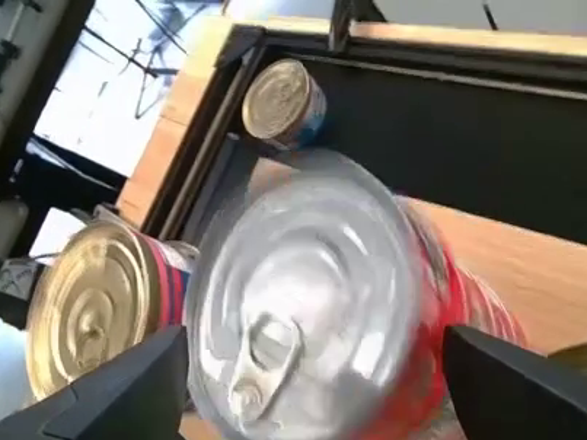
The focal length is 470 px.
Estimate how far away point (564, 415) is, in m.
0.068
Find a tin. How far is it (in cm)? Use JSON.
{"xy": [331, 284], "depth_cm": 13.1}
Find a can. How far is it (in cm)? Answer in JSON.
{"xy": [286, 99], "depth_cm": 49.2}
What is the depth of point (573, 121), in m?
0.355
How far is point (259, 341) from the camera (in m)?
0.136
